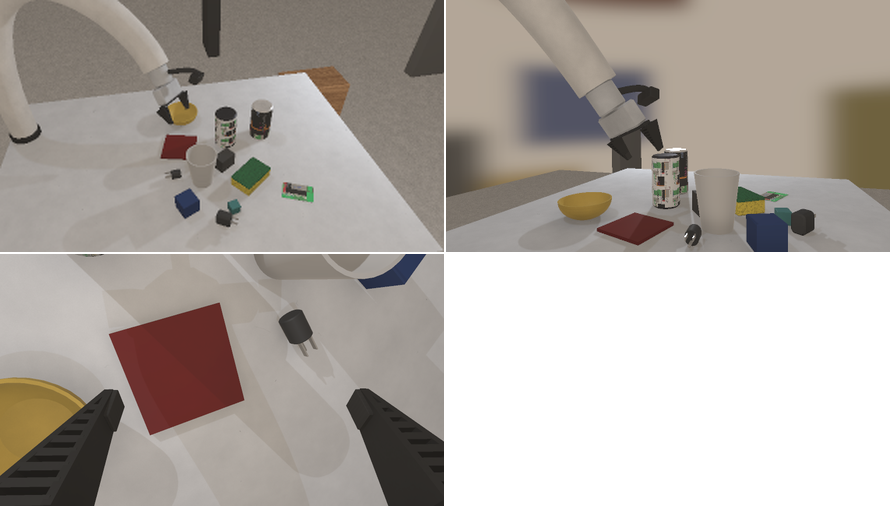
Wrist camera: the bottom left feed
How far is the plug in front of your fingers, counting only the gripper's forward direction, in cm? Format: JSON
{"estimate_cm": 12.9}
sideways offset the tile located at (179, 367) vs gripper
[cm] Format: JSON Count right as positive.
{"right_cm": -4.5}
How far forward of the tool tip is the tile located at (179, 367), along the tool axis, in cm? Format: JSON
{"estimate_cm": 10.4}
gripper has to go right for the plug? Format: JSON
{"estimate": true}
